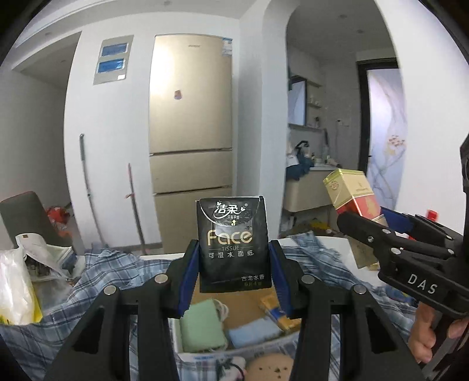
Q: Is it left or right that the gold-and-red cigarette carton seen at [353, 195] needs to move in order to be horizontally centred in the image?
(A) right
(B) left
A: (B)
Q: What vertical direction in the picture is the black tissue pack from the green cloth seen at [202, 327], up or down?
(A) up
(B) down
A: (A)
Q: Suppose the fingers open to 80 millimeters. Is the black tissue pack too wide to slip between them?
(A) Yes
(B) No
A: (B)
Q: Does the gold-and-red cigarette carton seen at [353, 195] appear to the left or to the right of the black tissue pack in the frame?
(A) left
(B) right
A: (B)
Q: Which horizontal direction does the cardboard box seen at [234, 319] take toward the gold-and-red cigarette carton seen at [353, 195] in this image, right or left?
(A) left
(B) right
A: (B)
